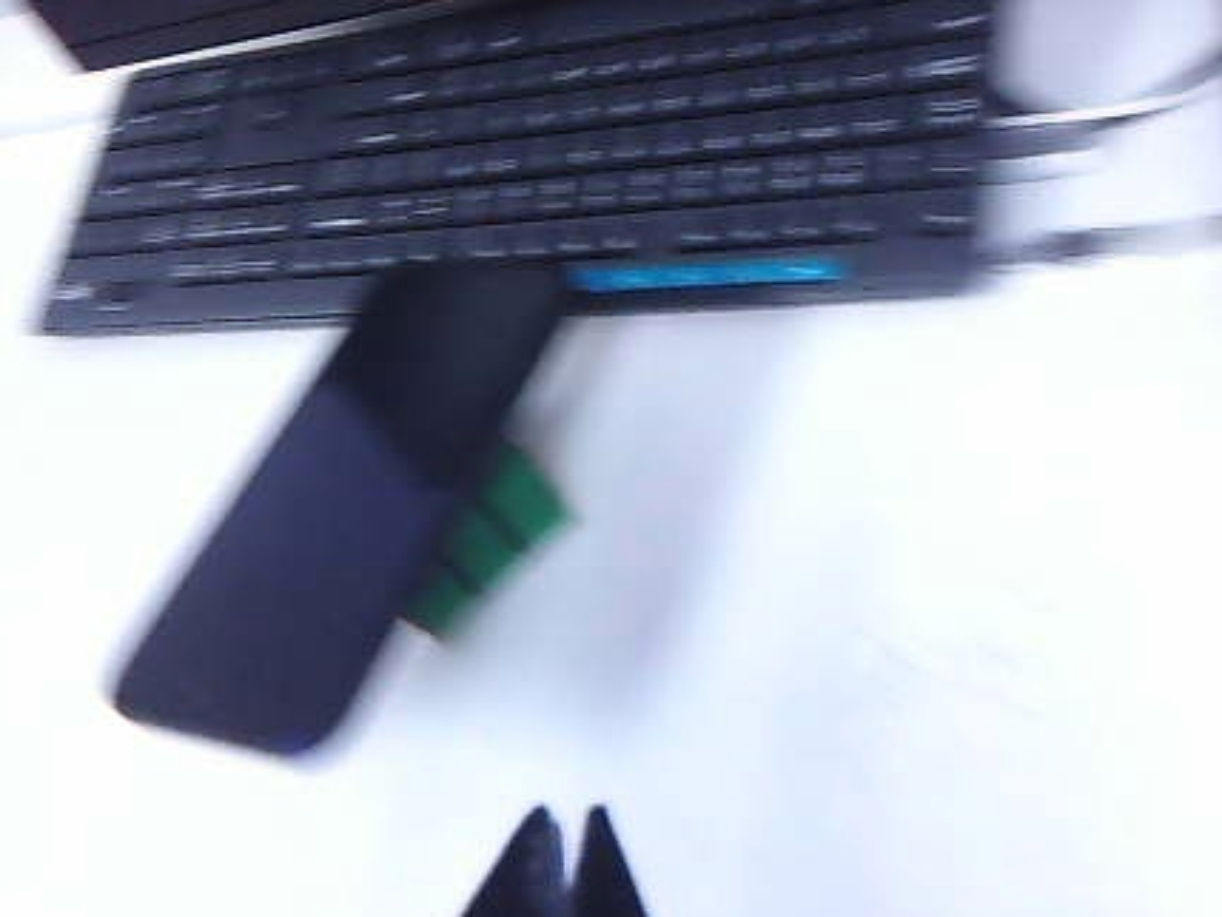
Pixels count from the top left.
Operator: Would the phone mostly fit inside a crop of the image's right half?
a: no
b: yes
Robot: a: no
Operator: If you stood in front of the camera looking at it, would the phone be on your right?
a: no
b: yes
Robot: b: yes
